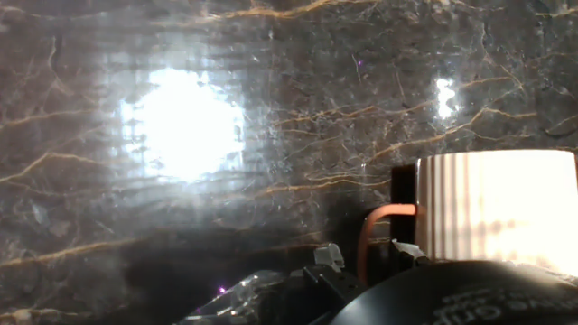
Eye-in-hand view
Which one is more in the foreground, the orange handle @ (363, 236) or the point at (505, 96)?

the orange handle @ (363, 236)

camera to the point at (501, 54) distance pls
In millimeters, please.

278 millimeters

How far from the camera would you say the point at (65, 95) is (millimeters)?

204 millimeters

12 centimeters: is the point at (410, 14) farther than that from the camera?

yes

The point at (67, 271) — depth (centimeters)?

20.0 centimeters

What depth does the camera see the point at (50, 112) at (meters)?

0.202 meters

